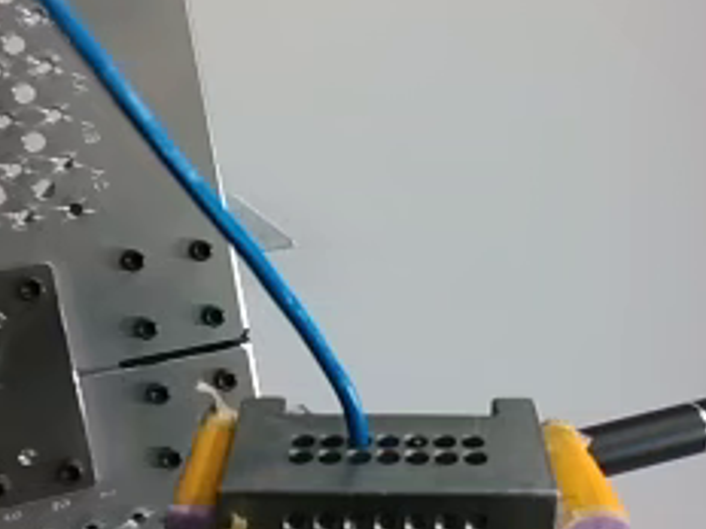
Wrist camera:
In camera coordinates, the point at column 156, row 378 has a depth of 40.7 cm.
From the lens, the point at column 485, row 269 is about 46.5 cm away.
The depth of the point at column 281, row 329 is 45.0 cm.
